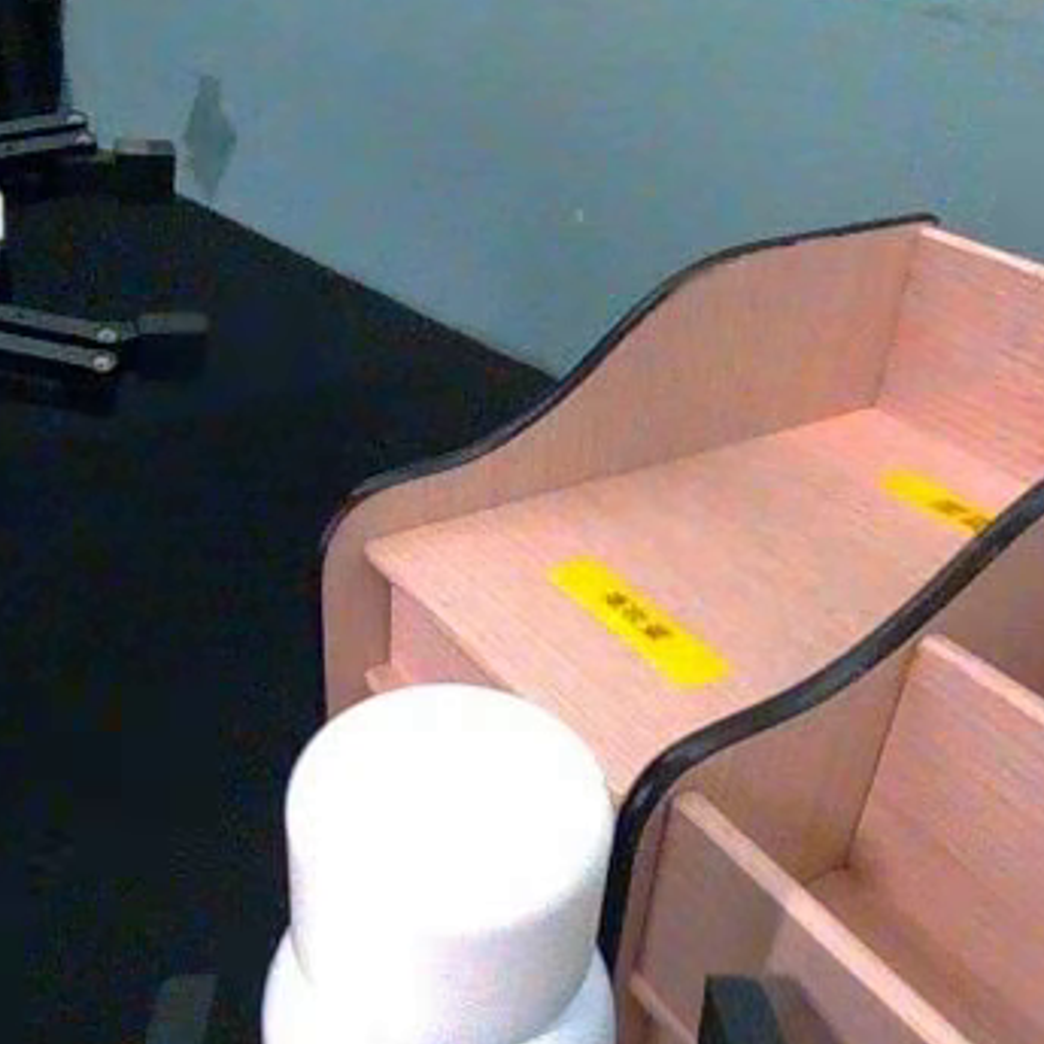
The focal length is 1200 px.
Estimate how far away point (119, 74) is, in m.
0.84
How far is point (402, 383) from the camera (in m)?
0.57
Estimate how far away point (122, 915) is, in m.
0.30
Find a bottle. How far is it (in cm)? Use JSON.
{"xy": [435, 990], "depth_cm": 12.3}
